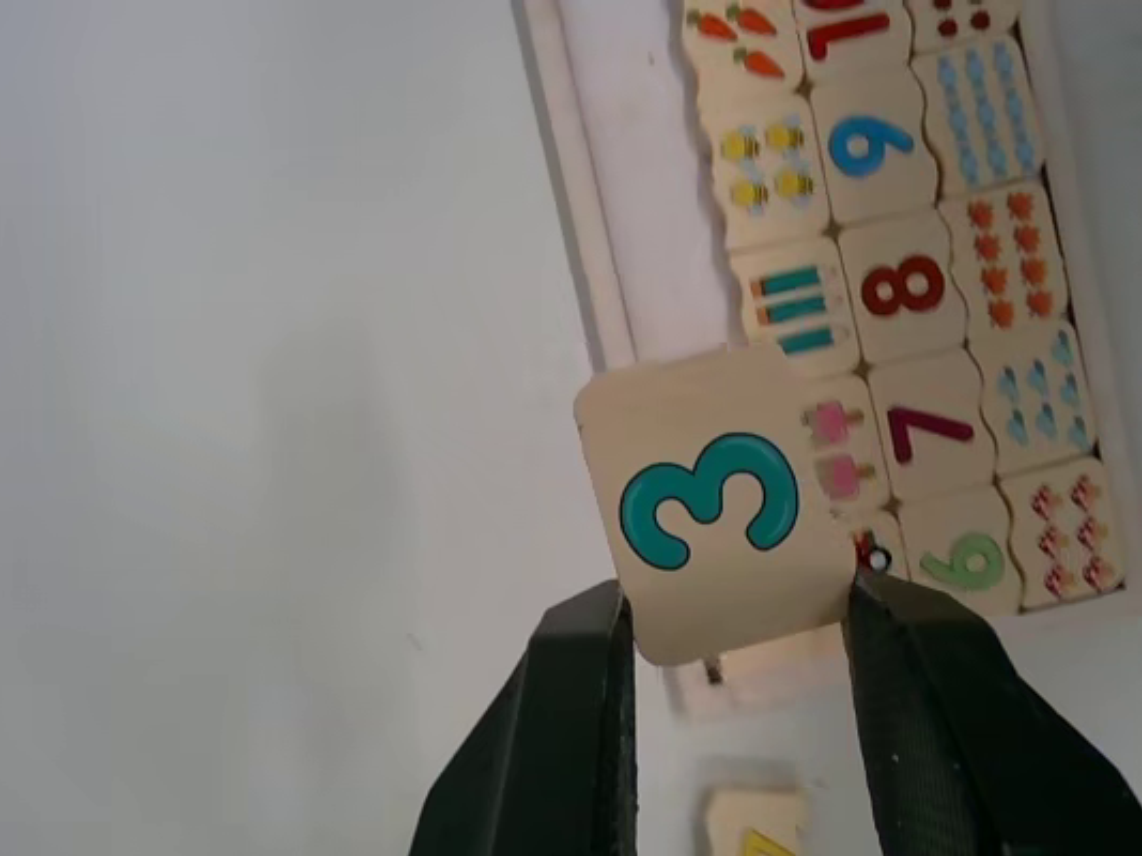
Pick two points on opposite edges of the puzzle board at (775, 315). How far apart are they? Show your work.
True size: about 13.2 cm
Edge pixels: (595, 347), (1092, 261)
Apparent size = sqrt((1092 - 595)^2 + (347 - 261)^2) = 504 px
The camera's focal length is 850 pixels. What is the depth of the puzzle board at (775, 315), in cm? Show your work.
Distance = focal length * true size / apparent size = 850 * 13.2 / 504 = 22.3 cm
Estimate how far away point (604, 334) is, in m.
0.220
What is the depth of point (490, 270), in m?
0.220
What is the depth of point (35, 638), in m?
0.226
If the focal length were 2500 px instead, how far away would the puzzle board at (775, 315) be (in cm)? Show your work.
Distance = focal length * true size / apparent size = 2500 * 13.2 / 504 = 65.5 cm
